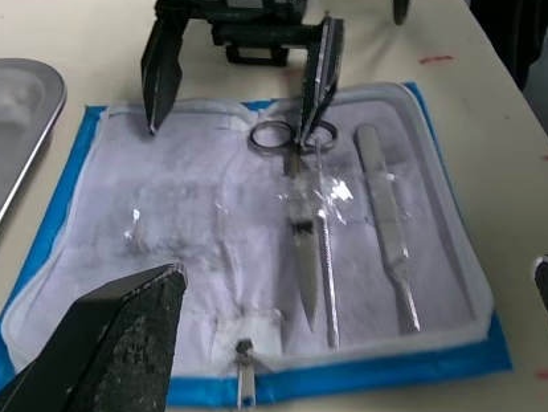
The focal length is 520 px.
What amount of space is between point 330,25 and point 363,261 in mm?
144

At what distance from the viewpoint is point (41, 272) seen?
0.668 ft

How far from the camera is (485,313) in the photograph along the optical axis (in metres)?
0.182

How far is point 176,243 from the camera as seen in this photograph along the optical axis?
21.2 cm

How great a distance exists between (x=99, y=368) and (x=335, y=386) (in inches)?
4.87

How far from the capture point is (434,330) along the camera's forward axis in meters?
0.180

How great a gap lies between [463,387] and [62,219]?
177mm

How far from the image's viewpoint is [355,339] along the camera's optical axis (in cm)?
18.1

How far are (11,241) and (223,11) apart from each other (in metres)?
0.159

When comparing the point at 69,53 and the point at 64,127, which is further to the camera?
the point at 69,53

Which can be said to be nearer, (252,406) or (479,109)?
(252,406)

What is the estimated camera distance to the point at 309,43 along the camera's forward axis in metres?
0.298

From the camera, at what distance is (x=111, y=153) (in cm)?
25.8

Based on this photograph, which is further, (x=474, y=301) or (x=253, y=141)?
(x=253, y=141)

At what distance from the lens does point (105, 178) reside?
0.244 meters

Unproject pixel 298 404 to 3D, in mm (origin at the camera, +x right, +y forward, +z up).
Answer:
(8, 172, -66)

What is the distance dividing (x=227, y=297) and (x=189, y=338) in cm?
2.0

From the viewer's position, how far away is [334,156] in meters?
0.246

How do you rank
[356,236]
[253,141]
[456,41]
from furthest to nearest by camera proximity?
[456,41], [253,141], [356,236]

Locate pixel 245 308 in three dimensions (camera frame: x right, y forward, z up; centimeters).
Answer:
(-1.0, 19.3, -3.8)

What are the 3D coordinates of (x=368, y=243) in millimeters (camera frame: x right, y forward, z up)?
(39, 210, -15)

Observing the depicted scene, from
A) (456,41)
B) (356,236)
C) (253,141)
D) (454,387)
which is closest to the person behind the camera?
(454,387)
